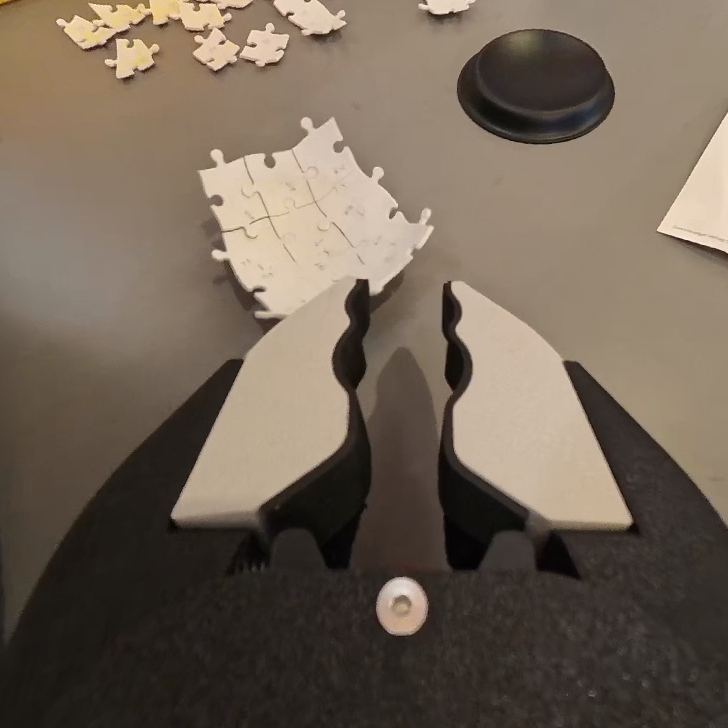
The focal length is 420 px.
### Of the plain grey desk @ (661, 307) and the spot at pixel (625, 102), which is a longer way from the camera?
spot at pixel (625, 102)

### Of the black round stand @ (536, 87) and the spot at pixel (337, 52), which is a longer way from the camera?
spot at pixel (337, 52)

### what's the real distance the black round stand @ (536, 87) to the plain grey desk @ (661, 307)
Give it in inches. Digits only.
5.4

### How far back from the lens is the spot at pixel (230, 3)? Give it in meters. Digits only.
0.282

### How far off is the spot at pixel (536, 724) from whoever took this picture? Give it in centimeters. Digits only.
4.3

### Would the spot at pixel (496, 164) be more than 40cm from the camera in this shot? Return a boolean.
False

